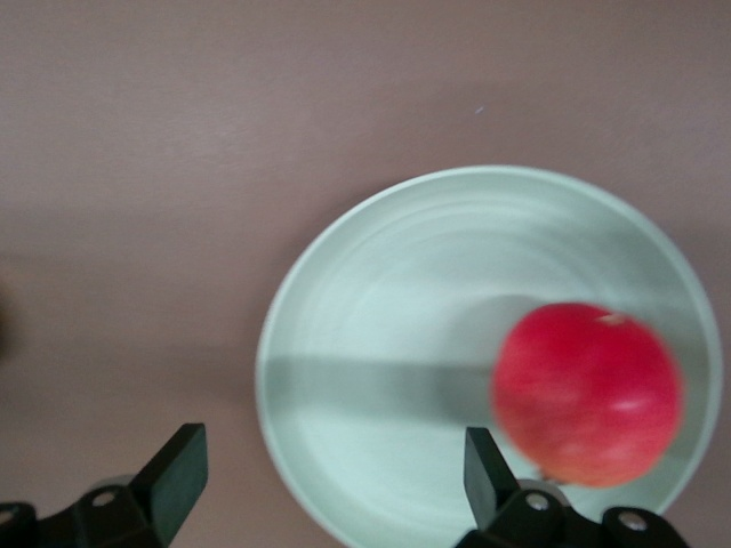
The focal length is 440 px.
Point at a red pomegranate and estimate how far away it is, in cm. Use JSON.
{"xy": [586, 391], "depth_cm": 16.9}
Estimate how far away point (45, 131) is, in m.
0.239
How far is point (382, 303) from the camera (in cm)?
23.4
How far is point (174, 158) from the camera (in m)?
0.236
